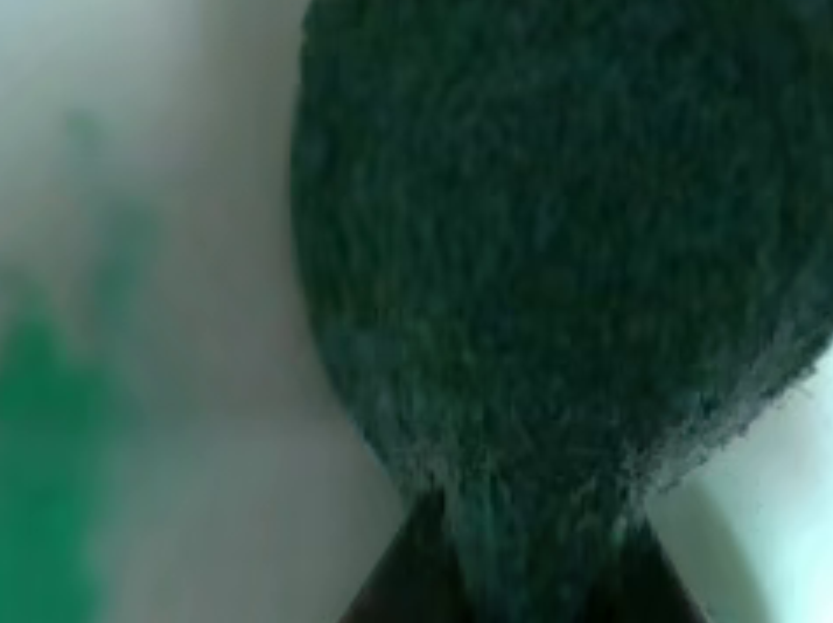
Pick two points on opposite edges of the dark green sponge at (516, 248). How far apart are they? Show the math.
Real size ≈ 4.7 cm
Edges: (299, 61), (734, 435)
Size in the image = √((734 - 299)² + (435 - 61)²) = 574 px
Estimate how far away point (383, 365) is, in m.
0.089
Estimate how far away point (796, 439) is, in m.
0.127
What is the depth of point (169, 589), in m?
0.107
